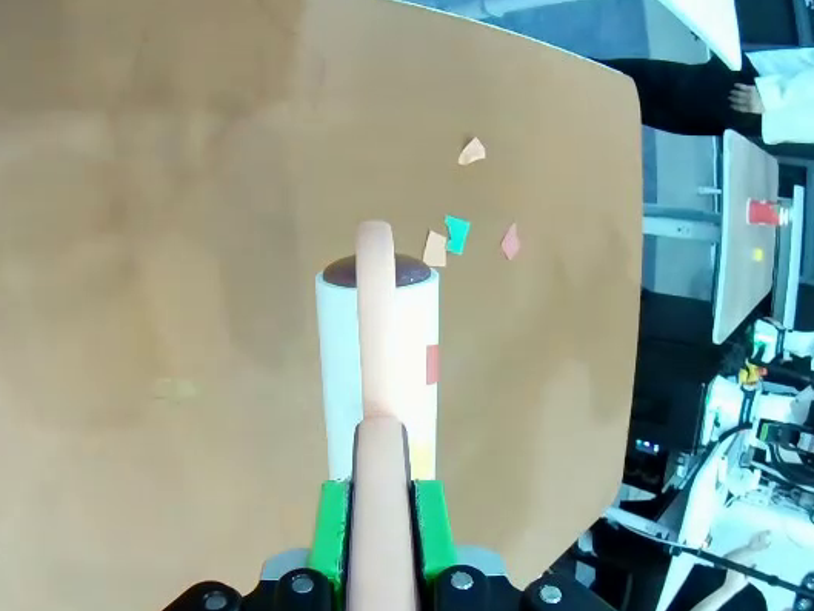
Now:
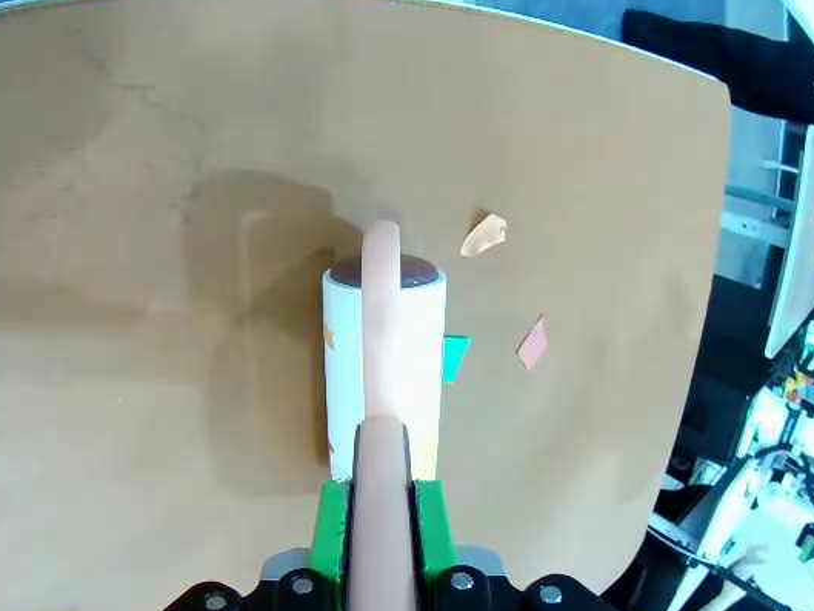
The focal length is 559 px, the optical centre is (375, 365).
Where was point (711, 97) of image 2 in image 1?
[621, 89]
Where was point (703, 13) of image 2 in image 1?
[630, 50]
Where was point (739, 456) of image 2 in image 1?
[703, 443]
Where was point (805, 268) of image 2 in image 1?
[742, 265]
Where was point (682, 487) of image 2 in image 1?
[655, 496]
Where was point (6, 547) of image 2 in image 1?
[185, 305]
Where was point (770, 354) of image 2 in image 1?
[718, 340]
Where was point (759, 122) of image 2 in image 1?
[692, 154]
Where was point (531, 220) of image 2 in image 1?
[500, 151]
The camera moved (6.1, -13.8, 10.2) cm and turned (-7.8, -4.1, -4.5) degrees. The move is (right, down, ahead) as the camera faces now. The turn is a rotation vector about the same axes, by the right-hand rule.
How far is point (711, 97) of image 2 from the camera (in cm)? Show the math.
Same point in image 1: (621, 89)
Lens distortion: too large to triangulate
Depth ≈ 37.6 cm
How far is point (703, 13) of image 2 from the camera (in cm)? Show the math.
Same point in image 1: (630, 50)
Lens distortion: too large to triangulate
Depth ≈ 177.9 cm
